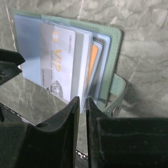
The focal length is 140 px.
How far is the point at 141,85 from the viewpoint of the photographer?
124 mm

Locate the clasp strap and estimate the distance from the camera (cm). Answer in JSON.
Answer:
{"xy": [117, 91], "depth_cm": 14.1}

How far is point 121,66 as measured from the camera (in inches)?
5.12

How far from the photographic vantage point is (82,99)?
16.0cm

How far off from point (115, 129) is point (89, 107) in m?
0.076

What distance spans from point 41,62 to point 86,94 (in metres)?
0.075

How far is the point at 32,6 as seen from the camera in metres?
0.173

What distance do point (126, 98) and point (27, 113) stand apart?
227 millimetres

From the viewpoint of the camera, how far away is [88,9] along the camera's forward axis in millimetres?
130

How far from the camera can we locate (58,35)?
147 millimetres

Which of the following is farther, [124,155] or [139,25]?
[139,25]

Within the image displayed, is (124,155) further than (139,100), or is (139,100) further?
(139,100)

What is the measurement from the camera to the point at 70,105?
0.380ft

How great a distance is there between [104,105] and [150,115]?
0.048 meters

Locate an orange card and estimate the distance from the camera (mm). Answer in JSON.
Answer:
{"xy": [92, 63], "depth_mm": 137}

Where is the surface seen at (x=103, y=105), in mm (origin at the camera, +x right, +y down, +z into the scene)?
(22, 25, 156)

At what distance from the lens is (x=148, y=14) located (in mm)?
102

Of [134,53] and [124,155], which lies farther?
[134,53]

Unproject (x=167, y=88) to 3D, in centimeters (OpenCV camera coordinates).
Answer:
(7.0, 0.4, 11.2)
